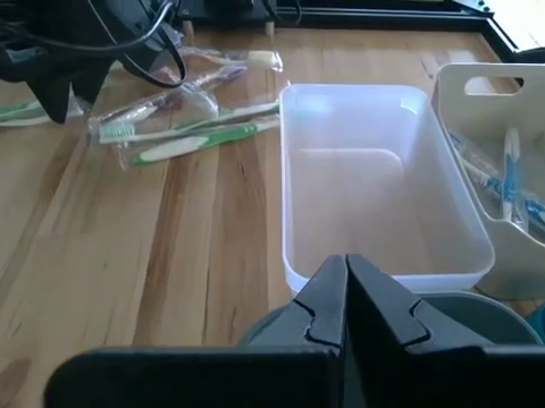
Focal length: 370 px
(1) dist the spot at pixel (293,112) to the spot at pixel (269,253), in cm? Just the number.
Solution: 13
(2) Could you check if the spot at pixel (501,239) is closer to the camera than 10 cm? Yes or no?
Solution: No.
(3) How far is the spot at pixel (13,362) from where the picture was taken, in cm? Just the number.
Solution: 24
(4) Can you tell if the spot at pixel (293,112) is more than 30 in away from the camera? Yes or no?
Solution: No.
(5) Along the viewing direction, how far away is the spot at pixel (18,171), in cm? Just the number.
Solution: 34
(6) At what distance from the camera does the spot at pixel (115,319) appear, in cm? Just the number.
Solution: 26
